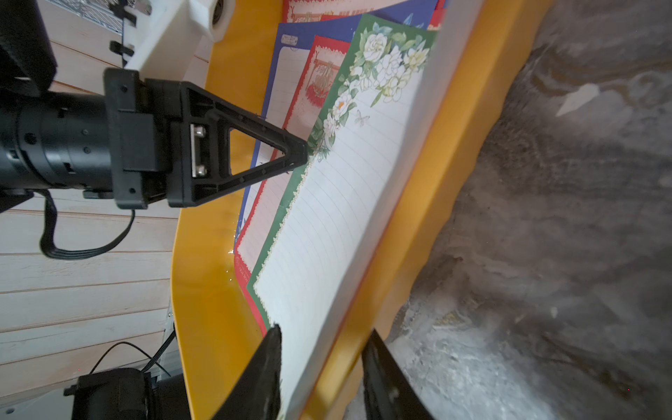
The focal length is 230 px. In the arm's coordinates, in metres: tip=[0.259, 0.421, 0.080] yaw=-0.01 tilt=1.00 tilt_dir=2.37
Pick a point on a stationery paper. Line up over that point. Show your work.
Stationery paper: pixel (372, 82)
Spot straight below the gripper: (405, 313)
Error right in the picture ≈ -0.003 m
Error up in the picture ≈ 0.129 m
Picture right, in the arm's axes = (cos(yaw), sin(yaw)) = (cos(-0.01), sin(-0.01)) = (1.000, -0.010)
Picture up, in the arm's axes = (-sin(yaw), cos(yaw)) = (0.010, 1.000)
Move = error right × picture right + error up × picture up = -0.003 × (1.000, -0.010) + 0.129 × (0.010, 1.000) = (-0.002, 0.129) m
Goal = tip + move = (0.259, 0.421) + (-0.002, 0.129) = (0.257, 0.550) m
Length of the move = √((-0.002)² + 0.129²) = 0.129 m
Lined up before moving (within 0.02 m)? 0.129 ≥ 0.02, so no
